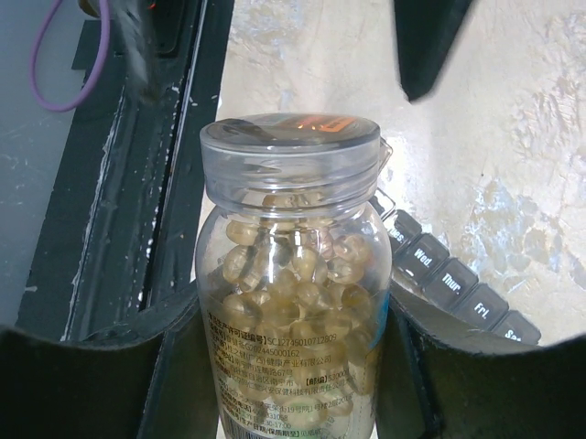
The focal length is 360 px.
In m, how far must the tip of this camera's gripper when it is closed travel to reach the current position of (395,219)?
0.166

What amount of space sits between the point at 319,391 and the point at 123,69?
41.2 cm

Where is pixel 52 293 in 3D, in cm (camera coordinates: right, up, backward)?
(-22.3, -6.1, -32.1)

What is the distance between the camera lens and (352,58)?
0.365 metres

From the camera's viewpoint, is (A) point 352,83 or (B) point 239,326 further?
(A) point 352,83

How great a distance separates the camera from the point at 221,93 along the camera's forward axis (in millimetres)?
369

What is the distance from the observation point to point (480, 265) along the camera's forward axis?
300 mm

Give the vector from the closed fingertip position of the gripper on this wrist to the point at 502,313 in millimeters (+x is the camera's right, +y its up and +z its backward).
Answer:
(153, -48, -118)

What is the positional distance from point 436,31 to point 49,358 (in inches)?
5.05

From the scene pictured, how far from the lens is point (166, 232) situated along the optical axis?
0.338 m

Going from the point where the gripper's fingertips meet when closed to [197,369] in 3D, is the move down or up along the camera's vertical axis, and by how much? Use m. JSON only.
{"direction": "down", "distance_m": 0.019}

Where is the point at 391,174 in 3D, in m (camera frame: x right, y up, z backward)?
(0.083, 0.046, -0.329)

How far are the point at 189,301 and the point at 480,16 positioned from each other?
1.363 ft

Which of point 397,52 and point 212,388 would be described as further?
point 397,52

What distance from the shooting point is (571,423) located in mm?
39

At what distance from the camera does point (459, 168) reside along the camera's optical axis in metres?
0.324

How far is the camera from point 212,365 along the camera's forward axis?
0.099 m

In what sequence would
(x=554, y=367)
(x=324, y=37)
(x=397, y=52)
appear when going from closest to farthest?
(x=554, y=367) → (x=397, y=52) → (x=324, y=37)

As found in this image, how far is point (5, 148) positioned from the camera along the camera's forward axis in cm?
36.7

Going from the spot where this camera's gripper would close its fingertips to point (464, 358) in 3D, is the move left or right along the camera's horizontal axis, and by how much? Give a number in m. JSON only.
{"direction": "right", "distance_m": 0.027}

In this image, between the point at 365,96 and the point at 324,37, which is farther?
the point at 324,37

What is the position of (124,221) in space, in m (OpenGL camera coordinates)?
(-0.165, 0.003, -0.337)

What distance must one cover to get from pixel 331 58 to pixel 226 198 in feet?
1.118

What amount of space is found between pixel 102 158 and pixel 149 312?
318 mm

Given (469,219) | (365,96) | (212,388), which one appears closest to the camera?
(212,388)

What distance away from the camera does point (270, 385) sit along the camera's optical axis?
0.269 feet
